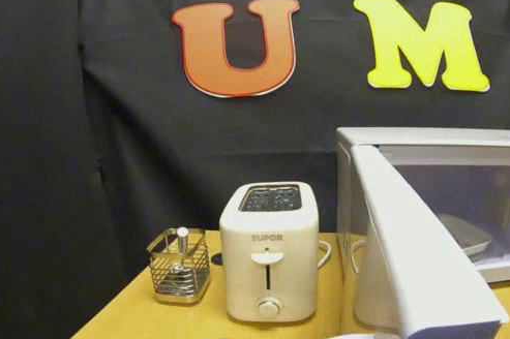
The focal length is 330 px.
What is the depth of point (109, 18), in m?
0.702
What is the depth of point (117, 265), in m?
0.847
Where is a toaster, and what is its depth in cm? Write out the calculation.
Location: (270, 250)
Opposite edges: (221, 255), (320, 251)
Apparent size = sqrt((320 - 221)^2 + (255 - 251)^2) = 99 px
Actual size ≈ 11.7 cm
Depth = focal length * actual size / apparent size = 330 * 11.7 / 99 = 39.0 cm
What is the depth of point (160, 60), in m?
0.720
